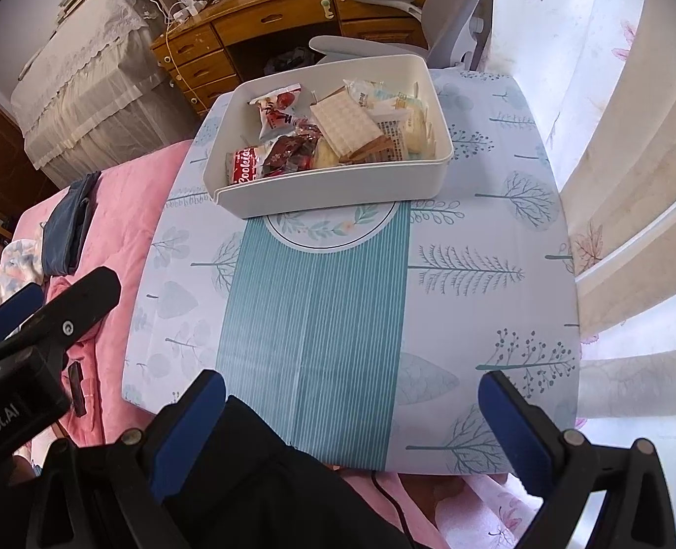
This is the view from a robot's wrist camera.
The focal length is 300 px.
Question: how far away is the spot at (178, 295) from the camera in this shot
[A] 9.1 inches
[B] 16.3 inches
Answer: [B]

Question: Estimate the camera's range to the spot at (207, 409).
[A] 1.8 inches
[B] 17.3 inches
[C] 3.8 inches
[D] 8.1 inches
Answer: [C]

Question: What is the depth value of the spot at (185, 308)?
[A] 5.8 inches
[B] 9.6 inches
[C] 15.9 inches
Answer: [C]

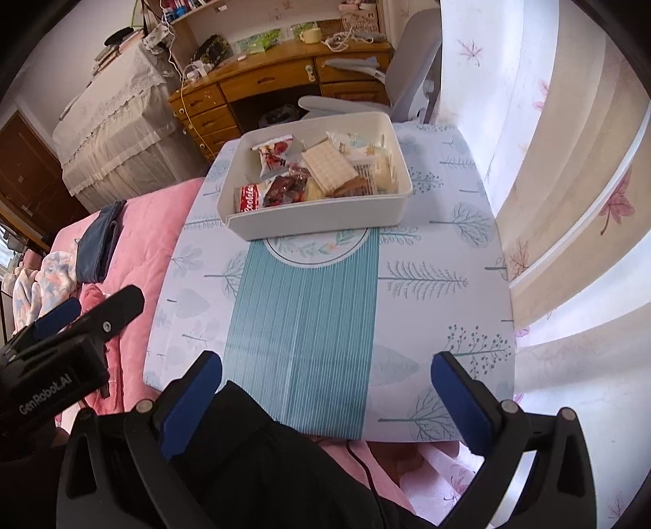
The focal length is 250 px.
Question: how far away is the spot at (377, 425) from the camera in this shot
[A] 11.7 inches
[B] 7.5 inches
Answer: [A]

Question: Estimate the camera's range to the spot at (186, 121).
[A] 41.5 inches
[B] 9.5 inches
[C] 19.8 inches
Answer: [A]

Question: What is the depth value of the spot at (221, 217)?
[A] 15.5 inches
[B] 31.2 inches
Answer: [A]

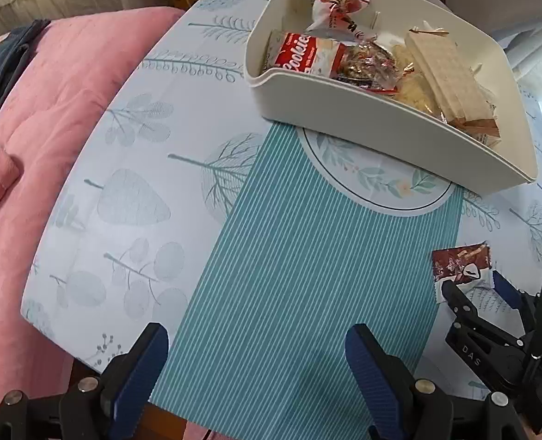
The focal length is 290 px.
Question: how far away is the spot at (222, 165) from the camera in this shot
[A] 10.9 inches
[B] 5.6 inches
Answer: [A]

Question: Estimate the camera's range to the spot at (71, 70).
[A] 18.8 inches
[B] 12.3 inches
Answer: [A]

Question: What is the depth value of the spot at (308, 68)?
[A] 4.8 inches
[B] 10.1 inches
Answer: [B]

